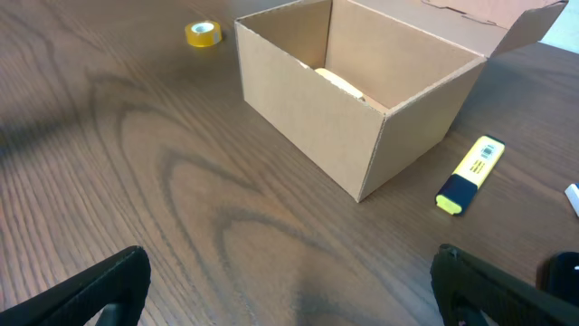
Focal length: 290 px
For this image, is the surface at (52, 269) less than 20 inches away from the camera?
Yes.
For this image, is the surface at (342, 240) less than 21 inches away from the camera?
Yes.
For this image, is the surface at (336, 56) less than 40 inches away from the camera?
Yes.
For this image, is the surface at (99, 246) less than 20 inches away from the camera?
Yes.
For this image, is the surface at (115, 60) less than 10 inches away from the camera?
No.
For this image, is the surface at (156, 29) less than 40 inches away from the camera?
Yes.
